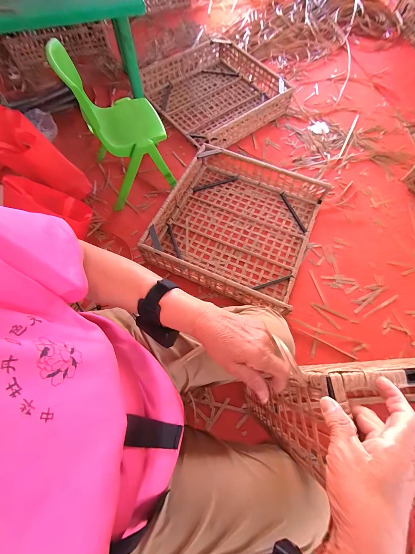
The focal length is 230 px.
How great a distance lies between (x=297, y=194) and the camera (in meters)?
1.104

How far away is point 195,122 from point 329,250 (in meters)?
0.948

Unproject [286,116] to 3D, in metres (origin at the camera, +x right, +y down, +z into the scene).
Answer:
(0.450, -0.915, 1.323)

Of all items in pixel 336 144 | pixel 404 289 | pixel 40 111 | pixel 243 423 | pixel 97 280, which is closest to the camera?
pixel 97 280

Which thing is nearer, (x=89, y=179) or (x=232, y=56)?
(x=89, y=179)

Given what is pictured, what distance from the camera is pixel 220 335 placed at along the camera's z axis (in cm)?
29.5

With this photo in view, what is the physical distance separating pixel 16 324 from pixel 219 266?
83.8cm

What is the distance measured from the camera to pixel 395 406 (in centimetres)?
23.3

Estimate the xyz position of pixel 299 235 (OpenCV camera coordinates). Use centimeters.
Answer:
(42.4, -19.1, 106.4)

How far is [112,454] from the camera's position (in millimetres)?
228

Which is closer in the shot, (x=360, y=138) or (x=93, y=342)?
(x=93, y=342)

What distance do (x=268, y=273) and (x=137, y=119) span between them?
77.7 centimetres

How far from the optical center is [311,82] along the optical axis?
1434mm

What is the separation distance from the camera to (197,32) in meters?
1.482

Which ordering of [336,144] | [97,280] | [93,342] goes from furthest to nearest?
[336,144], [97,280], [93,342]

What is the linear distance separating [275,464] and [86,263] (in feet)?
1.384

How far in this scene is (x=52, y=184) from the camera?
959mm

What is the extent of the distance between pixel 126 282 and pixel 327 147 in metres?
1.403

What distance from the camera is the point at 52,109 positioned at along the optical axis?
1142 mm

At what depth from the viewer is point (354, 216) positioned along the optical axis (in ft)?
3.654

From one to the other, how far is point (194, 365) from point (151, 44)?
168.3 cm

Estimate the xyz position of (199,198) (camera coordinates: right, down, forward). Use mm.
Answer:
(-40, -376, 1111)

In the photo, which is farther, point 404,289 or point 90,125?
point 404,289
